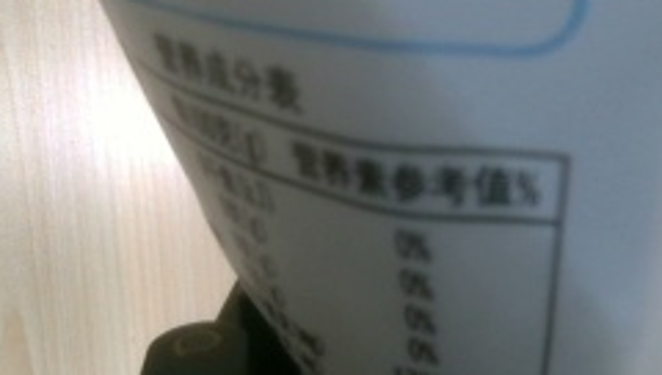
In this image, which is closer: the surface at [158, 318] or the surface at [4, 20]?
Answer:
the surface at [4, 20]
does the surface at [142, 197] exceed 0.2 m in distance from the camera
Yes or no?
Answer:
yes
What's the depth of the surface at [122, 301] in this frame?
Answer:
around 0.241 m
